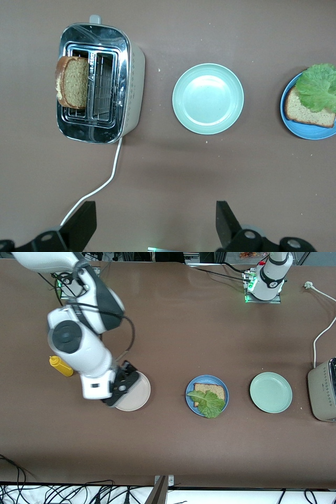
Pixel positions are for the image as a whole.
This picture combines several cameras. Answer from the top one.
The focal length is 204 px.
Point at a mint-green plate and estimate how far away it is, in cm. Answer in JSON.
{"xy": [208, 98], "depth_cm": 58.4}
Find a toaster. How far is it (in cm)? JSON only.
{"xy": [129, 78], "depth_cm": 42.2}
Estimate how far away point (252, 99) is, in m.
0.58
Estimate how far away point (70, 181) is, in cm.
66.3
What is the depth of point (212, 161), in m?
0.62
